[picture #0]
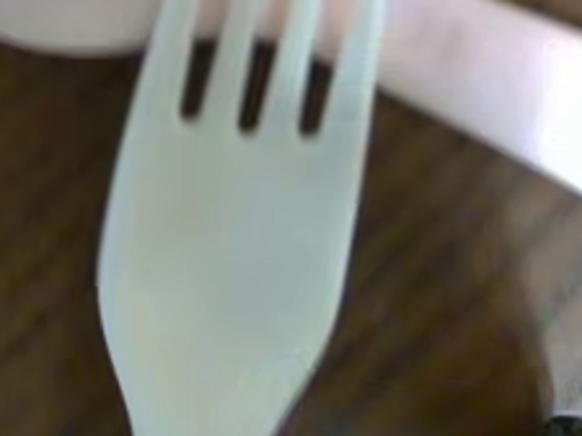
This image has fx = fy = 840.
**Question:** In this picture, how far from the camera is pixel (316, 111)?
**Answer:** 3.6 in.

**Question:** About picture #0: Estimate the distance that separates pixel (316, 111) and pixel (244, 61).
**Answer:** 0.4 in.

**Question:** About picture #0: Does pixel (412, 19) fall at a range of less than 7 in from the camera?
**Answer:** Yes.

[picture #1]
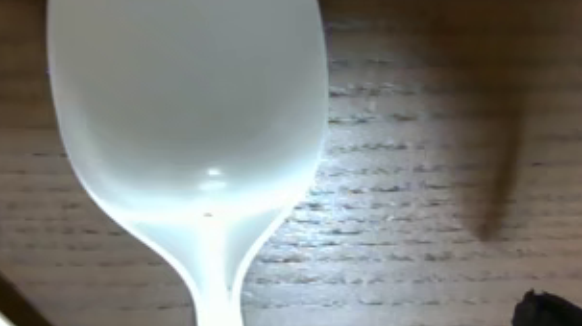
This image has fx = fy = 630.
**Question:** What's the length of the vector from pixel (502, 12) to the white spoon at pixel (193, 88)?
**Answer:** 1.7 in.

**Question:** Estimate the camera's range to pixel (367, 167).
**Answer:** 3.9 in.

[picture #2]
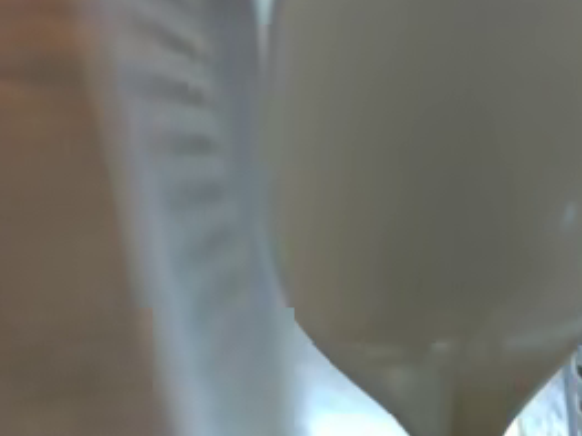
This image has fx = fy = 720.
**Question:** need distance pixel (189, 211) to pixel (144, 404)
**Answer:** 2.7 in.

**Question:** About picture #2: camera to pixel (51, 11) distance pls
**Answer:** 9.6 in.

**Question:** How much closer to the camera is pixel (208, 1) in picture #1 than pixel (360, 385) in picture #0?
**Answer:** 0.9 in.

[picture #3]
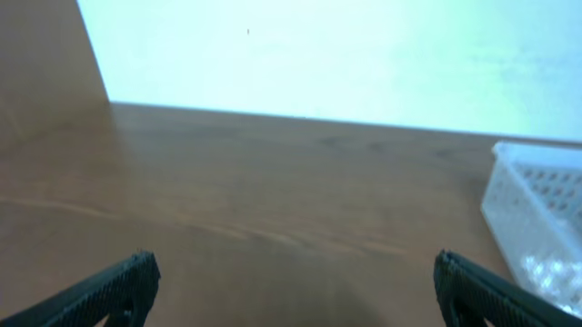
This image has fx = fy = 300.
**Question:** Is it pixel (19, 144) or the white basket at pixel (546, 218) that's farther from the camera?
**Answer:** Pixel (19, 144).

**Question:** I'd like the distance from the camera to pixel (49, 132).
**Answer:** 21.7 in.

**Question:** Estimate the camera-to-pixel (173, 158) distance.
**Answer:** 18.8 in.

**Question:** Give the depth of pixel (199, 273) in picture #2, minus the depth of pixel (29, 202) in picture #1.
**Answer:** 6.2 in.

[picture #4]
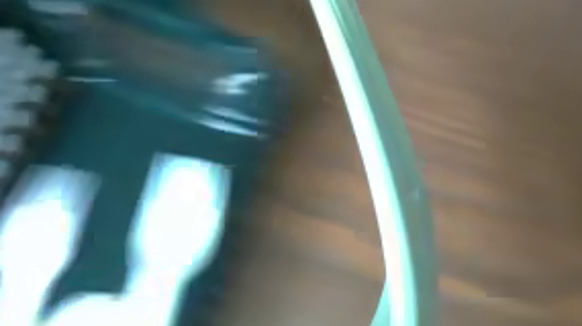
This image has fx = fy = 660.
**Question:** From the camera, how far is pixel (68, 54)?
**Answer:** 12.5 in.

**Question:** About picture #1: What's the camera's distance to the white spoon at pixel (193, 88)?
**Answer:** 3.3 in.

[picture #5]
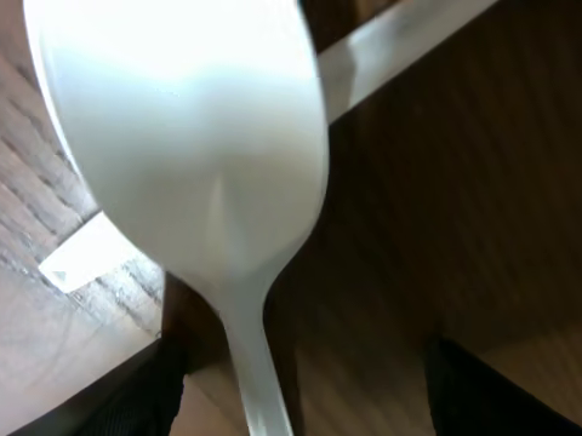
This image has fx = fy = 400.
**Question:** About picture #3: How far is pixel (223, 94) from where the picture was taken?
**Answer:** 24.8 in.

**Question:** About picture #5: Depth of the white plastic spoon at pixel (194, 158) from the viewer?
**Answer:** 2.4 in.

